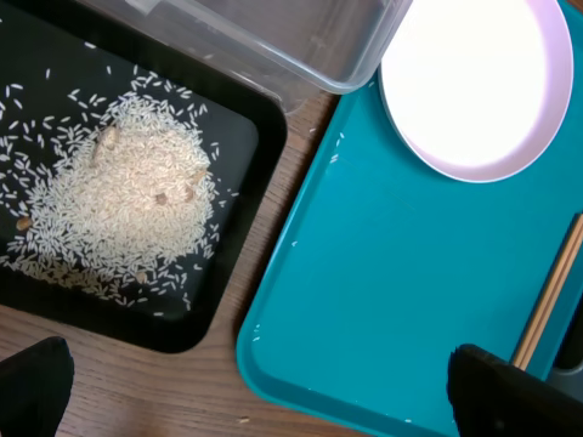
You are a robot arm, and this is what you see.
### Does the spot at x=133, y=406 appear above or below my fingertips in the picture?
Below.

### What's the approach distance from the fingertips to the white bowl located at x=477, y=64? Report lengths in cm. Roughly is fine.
30 centimetres.

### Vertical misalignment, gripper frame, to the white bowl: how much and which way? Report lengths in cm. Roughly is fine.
Up: 4 centimetres.

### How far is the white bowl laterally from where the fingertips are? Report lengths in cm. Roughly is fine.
Right: 19 centimetres.

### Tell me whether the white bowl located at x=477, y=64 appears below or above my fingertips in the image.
Above.

